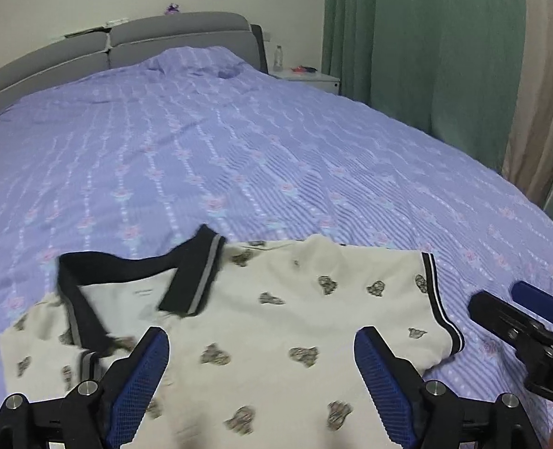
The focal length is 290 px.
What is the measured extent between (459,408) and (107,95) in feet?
4.126

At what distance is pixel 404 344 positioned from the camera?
0.676ft

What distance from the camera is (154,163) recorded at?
416 millimetres

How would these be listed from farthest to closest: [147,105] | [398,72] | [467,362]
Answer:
[398,72], [147,105], [467,362]

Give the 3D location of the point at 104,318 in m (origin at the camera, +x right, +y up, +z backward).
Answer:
(-0.145, -0.076, -0.201)

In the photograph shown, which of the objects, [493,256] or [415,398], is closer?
[415,398]

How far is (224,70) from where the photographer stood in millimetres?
1126

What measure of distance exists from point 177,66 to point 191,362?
4.100 feet

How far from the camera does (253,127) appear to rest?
54.2cm

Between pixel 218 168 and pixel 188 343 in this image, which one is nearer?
pixel 188 343

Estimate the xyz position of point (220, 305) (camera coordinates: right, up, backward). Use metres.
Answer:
(-0.048, -0.068, -0.234)

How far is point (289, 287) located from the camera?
0.841 feet

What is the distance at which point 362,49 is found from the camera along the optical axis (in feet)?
5.205

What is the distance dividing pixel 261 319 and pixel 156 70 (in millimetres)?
1316

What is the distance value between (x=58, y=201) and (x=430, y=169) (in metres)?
0.620

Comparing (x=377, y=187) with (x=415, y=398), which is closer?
(x=415, y=398)

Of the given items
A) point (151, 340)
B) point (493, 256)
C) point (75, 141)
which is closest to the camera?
point (151, 340)

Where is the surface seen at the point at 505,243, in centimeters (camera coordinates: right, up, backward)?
(34.9, -1.7, -33.5)

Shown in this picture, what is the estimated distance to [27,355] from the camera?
0.156 meters

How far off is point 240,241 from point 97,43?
175.8 cm

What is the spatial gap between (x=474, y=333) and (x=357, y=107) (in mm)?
738

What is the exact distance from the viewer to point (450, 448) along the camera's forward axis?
0.148 ft

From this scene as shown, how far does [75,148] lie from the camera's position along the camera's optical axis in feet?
1.606
